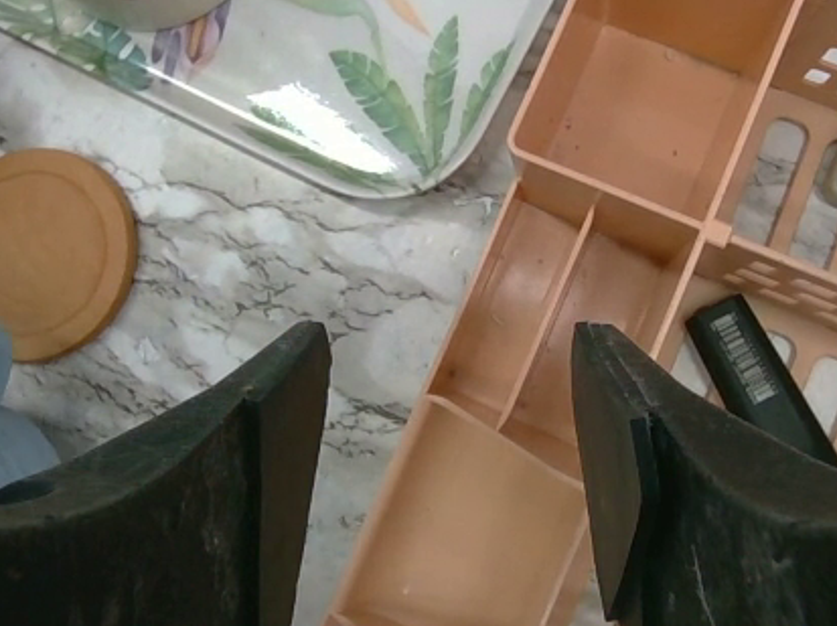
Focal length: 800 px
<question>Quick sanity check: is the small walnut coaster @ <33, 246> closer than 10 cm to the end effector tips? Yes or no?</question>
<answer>no</answer>
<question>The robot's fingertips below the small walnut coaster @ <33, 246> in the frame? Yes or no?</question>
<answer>yes</answer>
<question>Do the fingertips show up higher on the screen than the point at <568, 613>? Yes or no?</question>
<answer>yes</answer>
